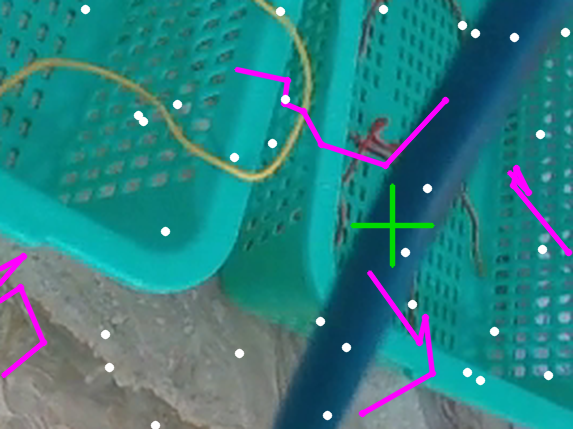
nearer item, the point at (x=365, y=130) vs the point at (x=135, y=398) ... The point at (x=135, y=398)
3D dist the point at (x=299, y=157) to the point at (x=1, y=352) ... 14.3 centimeters
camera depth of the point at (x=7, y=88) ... 34.0 centimeters
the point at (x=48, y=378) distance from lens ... 33.5 centimeters
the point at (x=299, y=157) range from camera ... 34.8 centimeters
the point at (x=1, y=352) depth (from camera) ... 32.4 centimeters
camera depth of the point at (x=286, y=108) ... 36.4 centimeters
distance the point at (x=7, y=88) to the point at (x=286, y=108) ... 11.6 centimeters
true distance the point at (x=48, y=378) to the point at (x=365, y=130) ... 24.7 centimeters
